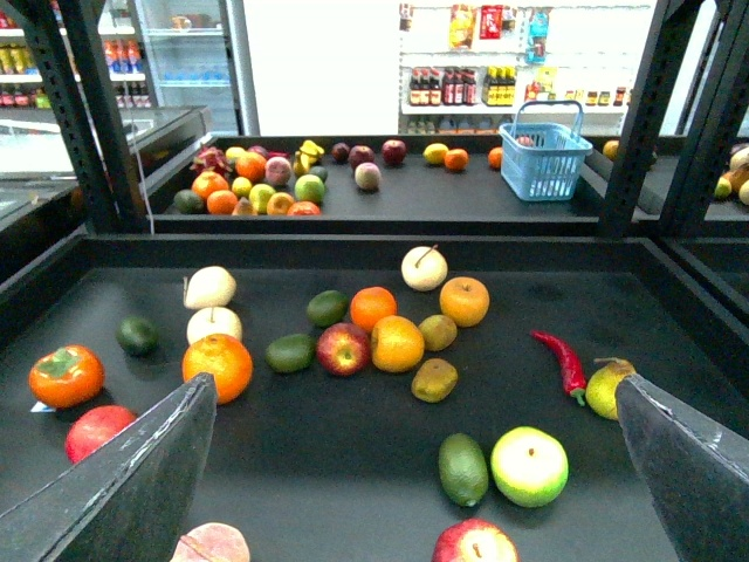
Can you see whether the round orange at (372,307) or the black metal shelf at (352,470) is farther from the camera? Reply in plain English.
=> the round orange
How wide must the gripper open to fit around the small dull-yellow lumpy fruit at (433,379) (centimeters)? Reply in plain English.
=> Maybe 5.6 cm.
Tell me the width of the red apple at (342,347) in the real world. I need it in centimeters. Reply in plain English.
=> About 8.0 cm, judging by the image.
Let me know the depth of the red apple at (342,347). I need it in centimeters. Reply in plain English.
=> Maybe 69.4 cm.
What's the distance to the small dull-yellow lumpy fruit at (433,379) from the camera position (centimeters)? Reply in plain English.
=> The camera is 66.0 cm from the small dull-yellow lumpy fruit at (433,379).
